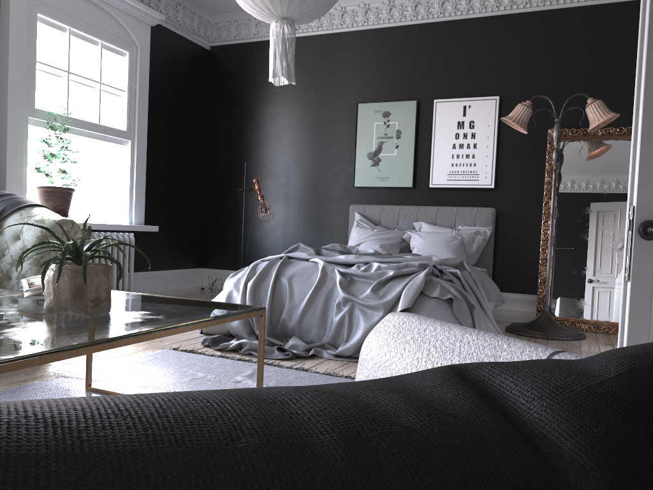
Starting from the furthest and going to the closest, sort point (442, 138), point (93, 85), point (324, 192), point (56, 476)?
1. point (324, 192)
2. point (442, 138)
3. point (93, 85)
4. point (56, 476)

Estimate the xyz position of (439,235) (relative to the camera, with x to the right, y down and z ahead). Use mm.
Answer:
(1241, -225, 6201)

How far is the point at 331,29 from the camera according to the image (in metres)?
7.34

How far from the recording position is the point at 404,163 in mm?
6959

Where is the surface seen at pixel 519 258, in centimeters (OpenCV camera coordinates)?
(221, 2, 649)

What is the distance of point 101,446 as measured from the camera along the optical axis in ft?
0.81

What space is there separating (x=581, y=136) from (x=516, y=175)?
783 millimetres

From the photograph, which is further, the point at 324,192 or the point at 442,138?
the point at 324,192

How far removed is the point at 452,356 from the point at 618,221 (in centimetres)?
602

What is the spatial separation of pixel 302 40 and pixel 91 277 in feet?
20.4

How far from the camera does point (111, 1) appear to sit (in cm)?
618

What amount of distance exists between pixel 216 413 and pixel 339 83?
7.41 metres

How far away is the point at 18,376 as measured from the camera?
3327 mm

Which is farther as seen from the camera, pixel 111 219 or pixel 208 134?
pixel 208 134

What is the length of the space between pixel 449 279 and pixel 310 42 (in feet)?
14.9

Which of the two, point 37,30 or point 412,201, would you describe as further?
point 412,201

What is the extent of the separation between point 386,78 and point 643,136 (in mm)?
5238

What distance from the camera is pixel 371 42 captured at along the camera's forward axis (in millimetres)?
7153

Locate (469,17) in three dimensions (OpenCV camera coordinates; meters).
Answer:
(1.68, -2.81, 6.65)

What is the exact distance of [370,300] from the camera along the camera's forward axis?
4241mm

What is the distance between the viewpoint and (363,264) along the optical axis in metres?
4.66

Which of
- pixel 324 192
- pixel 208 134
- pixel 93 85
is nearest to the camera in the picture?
pixel 93 85

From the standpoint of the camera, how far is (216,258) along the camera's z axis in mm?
8159
